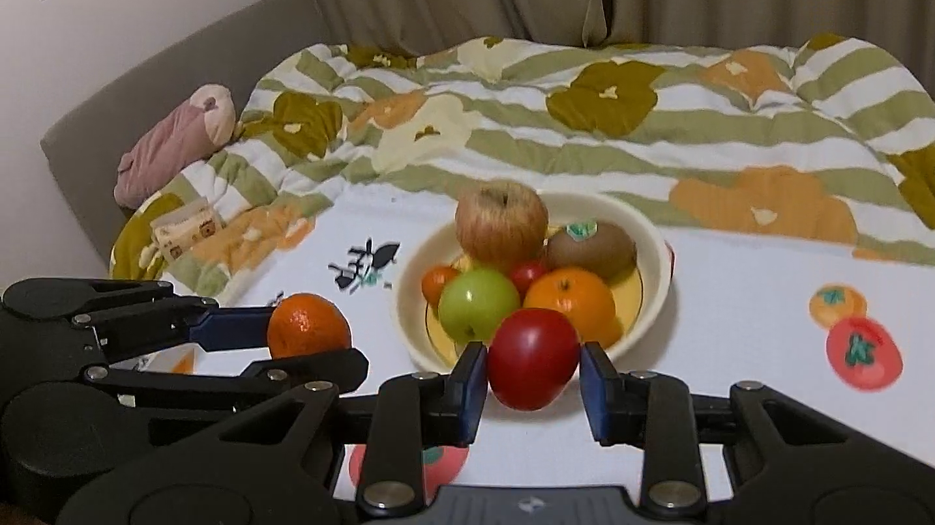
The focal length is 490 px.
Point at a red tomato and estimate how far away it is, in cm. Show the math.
Location: (534, 350)
Endpoints: (528, 410), (538, 308)
Span in the image = √((538 − 528)² + (410 − 308)²) = 102 px
Real span ≈ 3.2 cm
Depth = focal length × real span / span in the image = 490 × 3.2 / 102 = 15.4 cm
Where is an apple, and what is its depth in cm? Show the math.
Location: (480, 297)
Endpoints: (448, 335), (502, 274)
Span in the image = √((502 − 448)² + (335 − 274)²) = 81 px
Real span ≈ 5.3 cm
Depth = focal length × real span / span in the image = 490 × 5.3 / 81 = 32.1 cm
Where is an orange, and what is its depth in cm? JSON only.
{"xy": [306, 324], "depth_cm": 17.7}
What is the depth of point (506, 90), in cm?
109.6
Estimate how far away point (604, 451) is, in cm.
25.9
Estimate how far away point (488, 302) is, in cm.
30.1
